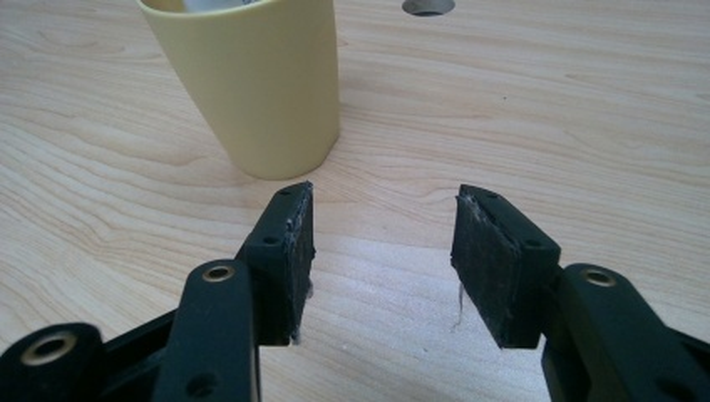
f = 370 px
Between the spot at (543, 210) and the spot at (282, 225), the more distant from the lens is the spot at (543, 210).
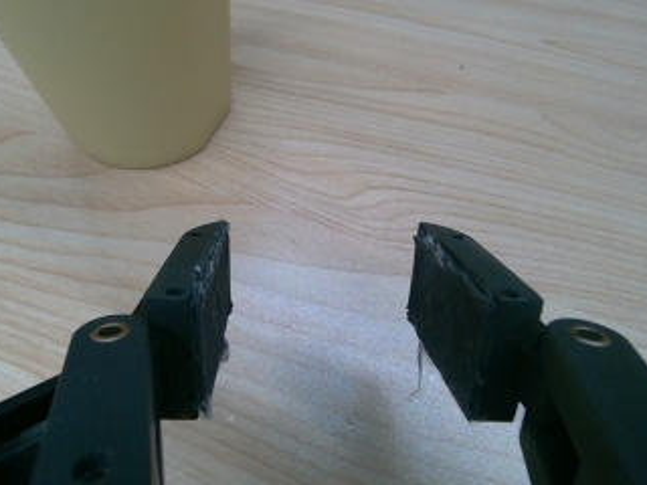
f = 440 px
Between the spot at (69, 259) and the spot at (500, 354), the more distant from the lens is the spot at (69, 259).
